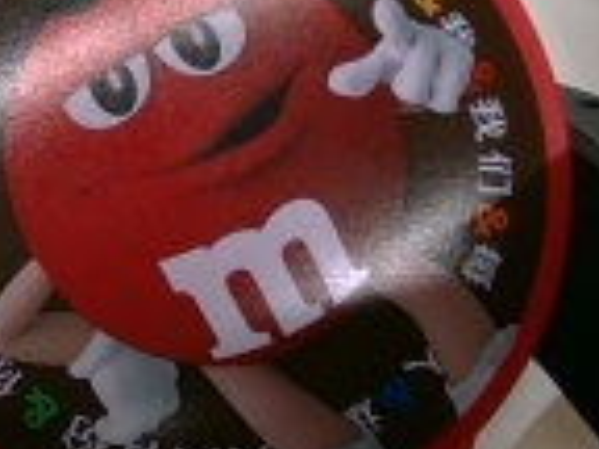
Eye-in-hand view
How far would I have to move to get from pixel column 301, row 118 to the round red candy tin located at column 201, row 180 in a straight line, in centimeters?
0.9 cm
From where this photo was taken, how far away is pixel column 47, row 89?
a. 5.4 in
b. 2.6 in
b
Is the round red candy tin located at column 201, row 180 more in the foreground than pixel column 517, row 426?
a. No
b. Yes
b
